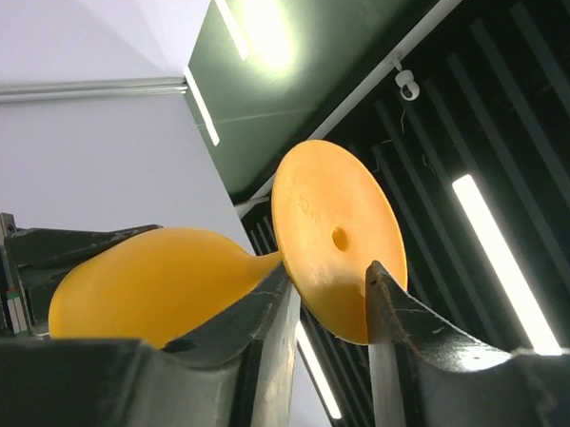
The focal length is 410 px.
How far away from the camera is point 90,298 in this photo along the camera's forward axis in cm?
18.1

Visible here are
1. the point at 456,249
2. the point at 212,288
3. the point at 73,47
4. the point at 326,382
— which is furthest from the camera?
the point at 326,382

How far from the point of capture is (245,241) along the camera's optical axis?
3.538ft

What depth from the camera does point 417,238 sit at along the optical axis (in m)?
1.959

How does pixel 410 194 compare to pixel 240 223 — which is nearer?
pixel 240 223

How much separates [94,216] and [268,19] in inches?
37.43

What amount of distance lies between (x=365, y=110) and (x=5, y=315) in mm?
1898

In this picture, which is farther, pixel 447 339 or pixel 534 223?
pixel 534 223

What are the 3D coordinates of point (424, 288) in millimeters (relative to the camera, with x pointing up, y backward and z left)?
(-383, -2031, -714)

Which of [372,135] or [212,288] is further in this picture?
[372,135]

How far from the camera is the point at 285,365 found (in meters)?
0.106

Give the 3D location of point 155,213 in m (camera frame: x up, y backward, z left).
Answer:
(0.000, -1.007, 0.302)

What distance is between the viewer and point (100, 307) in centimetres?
17.5

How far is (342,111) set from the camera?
196.8cm

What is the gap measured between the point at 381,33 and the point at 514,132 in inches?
26.33

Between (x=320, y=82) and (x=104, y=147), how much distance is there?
113.0 cm

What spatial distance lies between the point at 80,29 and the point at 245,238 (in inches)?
22.63

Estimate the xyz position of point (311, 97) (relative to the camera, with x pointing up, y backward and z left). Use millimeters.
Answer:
(555, -1964, -131)

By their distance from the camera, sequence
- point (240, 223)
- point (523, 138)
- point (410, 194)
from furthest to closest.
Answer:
point (410, 194) → point (523, 138) → point (240, 223)

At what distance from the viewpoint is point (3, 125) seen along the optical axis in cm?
94.1

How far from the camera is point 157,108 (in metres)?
1.106

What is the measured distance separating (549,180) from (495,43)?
540mm

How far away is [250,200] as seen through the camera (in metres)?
2.965
